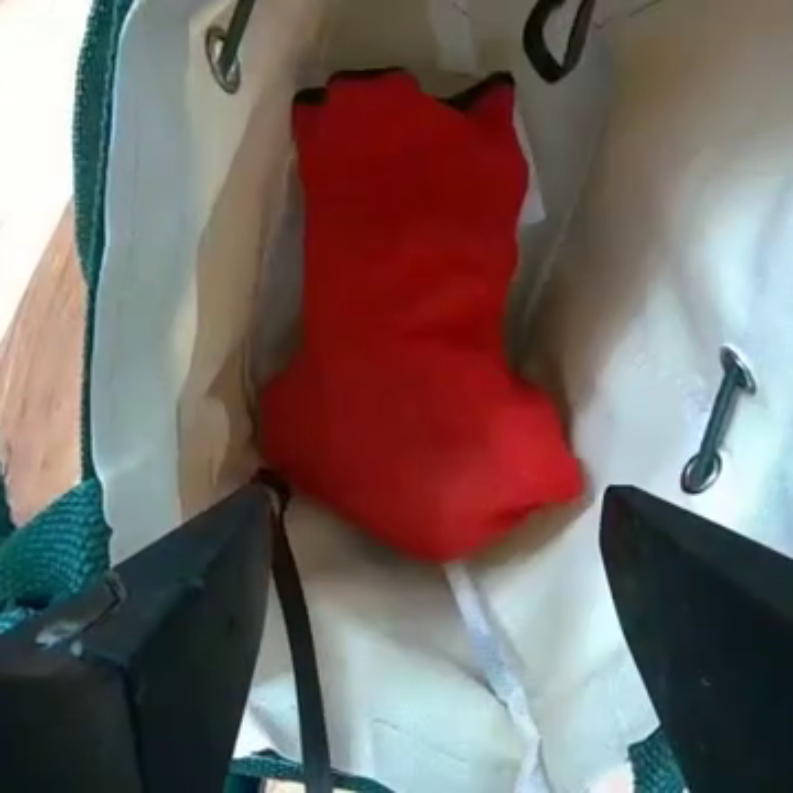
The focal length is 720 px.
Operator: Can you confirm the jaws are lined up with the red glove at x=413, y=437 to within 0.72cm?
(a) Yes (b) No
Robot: (b) No
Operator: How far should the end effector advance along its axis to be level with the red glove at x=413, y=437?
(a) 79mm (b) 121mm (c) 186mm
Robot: (a) 79mm
